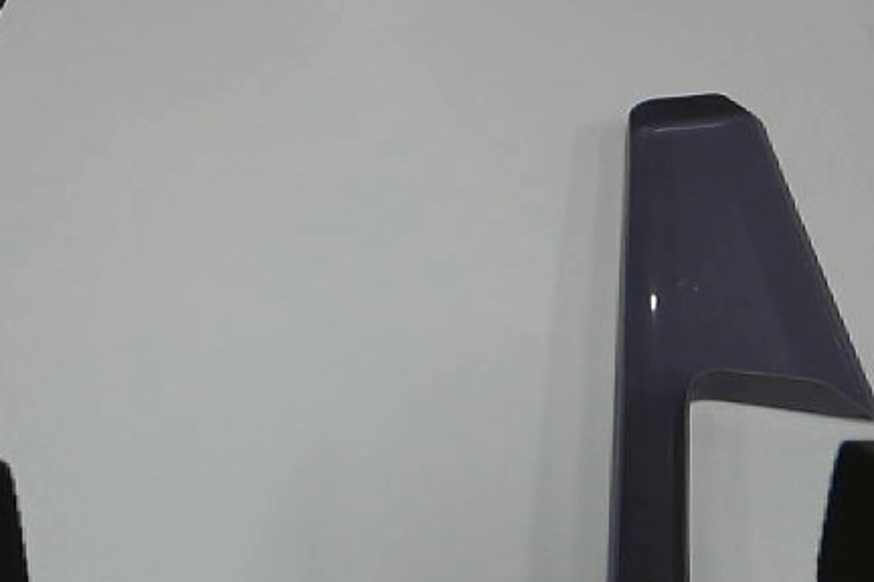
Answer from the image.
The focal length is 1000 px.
the dustpan at (727, 304) lateral offset	6 in right
